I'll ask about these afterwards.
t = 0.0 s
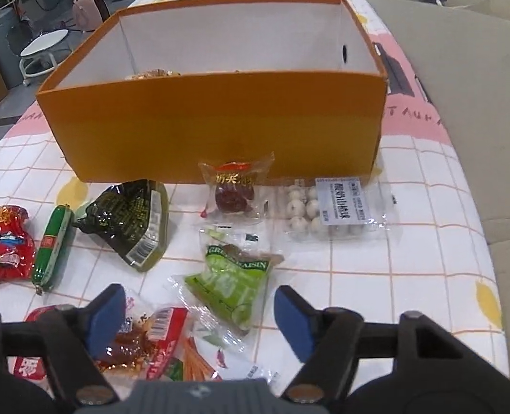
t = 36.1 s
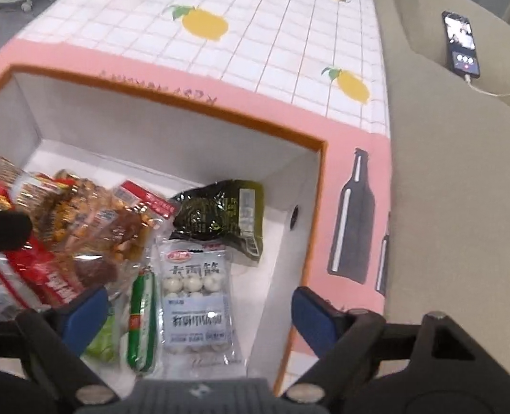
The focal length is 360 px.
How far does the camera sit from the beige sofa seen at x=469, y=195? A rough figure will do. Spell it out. Four hundred forty-two millimetres
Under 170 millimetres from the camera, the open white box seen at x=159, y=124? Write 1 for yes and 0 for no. 0
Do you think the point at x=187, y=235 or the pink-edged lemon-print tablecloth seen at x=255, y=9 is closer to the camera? The point at x=187, y=235
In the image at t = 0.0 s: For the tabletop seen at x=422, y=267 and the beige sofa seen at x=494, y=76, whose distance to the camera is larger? The beige sofa
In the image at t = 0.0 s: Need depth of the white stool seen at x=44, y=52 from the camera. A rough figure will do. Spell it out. One thousand three hundred fourteen millimetres
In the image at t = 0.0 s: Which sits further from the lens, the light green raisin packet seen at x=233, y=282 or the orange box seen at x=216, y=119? The orange box
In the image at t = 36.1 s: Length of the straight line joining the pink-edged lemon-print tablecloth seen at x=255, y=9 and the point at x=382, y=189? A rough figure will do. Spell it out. Three hundred eighty-seven millimetres
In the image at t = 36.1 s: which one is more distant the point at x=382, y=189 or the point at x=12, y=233 The point at x=382, y=189
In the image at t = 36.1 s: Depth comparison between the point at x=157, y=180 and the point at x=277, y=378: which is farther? The point at x=157, y=180
